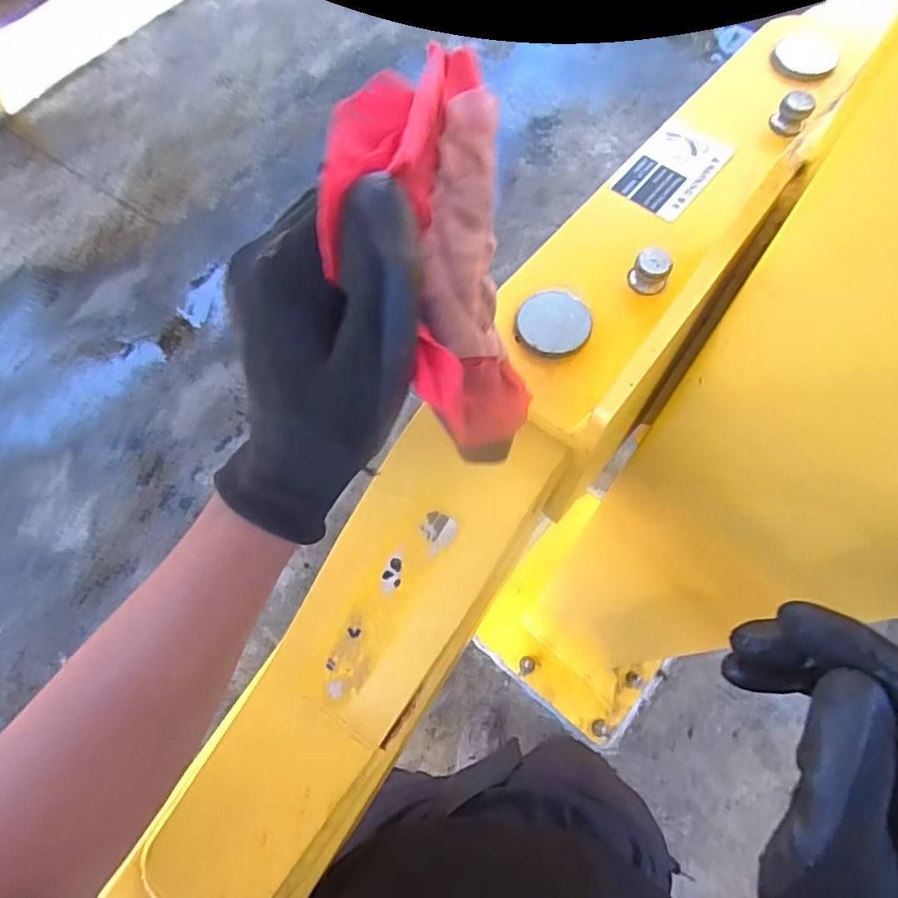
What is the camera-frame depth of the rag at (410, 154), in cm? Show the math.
Opposite edges: (431, 42), (495, 462)
Real size parallel to the image plane ~ 18.6 cm
Size in pixels = sqrt((495 - 431)**2 + (462 - 42)**2) = 425 px
Focal length ~ 570 px
Distance = focal length * real size / size in pixels = 570 * 18.6 / 425 = 24.9 cm
